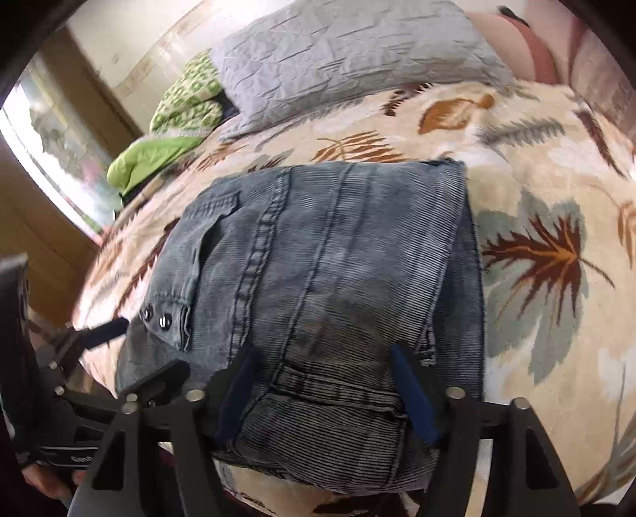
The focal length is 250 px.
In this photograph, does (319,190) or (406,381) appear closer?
(406,381)

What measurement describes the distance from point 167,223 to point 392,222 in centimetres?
37.6

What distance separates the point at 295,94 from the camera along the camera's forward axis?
365mm

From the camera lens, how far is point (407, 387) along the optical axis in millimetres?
84

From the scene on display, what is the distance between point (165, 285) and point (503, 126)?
1.337ft

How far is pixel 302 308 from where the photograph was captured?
11.5 centimetres

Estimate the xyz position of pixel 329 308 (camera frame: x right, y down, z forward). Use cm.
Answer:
(0.3, 1.3, 11.2)

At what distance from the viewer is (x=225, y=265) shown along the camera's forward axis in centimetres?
13.9

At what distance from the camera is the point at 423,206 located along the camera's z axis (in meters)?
0.117

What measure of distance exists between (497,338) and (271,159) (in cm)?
34.7

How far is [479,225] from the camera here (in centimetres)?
13.2

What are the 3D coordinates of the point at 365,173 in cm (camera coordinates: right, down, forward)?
(2.5, -6.1, 12.8)

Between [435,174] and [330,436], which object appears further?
[435,174]

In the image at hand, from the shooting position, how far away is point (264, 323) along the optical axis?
0.119 meters

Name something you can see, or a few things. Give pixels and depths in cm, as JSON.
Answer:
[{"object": "pants", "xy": [326, 278], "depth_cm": 11.8}]

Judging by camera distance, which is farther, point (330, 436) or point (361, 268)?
point (361, 268)

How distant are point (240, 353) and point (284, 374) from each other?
0.073 ft

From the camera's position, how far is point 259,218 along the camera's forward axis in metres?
0.142
